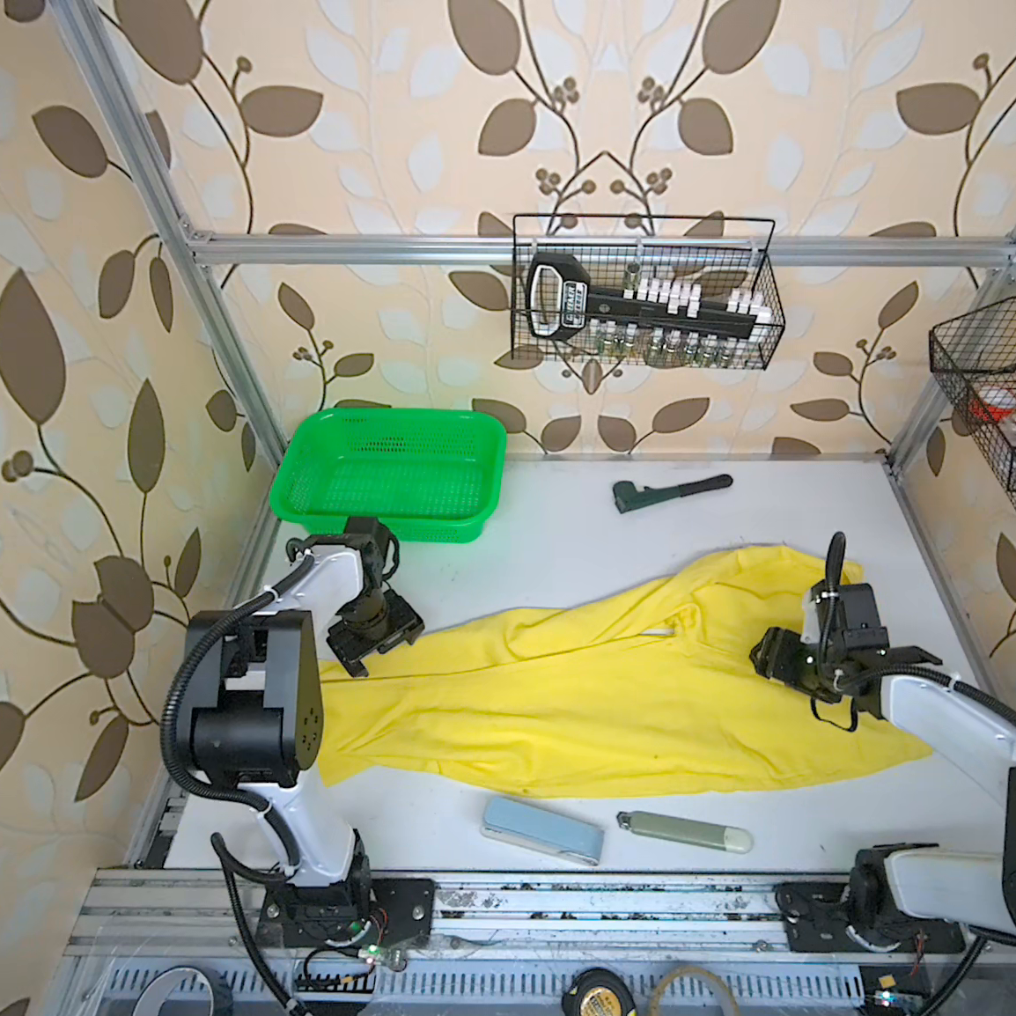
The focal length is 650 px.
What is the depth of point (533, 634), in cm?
97.6
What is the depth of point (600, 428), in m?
1.22
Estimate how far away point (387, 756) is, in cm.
87.5
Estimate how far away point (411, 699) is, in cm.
91.7
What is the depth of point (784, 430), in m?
1.23
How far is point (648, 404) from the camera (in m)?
1.17
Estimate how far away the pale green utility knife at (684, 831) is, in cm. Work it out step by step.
Edges: (616, 820), (752, 842)
Real size ≈ 16.9 cm
Size in the image = √((752 - 616)² + (842 - 820)²) = 138 px
Depth = focal length × real size / size in the image = 650 × 16.9 / 138 = 79.6 cm
